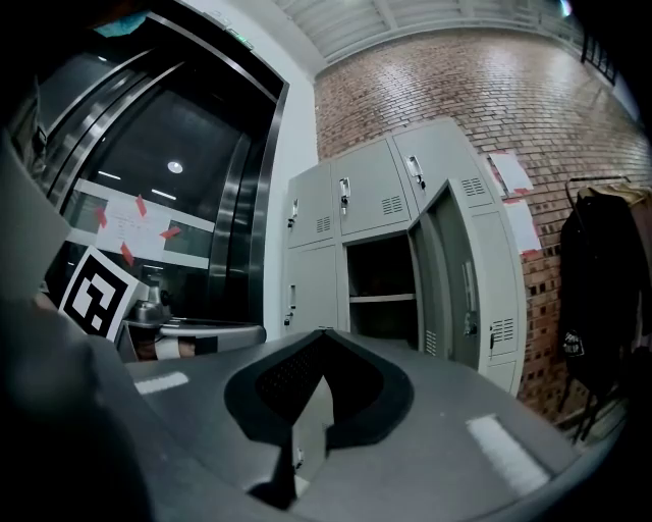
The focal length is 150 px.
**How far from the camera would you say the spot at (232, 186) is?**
around 0.774 m

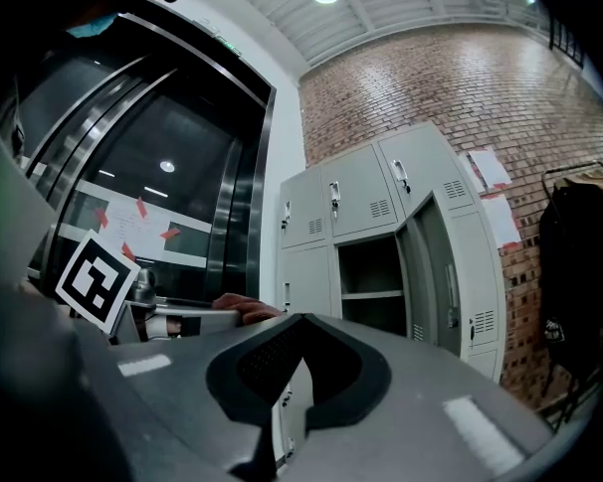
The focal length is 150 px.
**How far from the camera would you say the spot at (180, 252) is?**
around 0.593 m

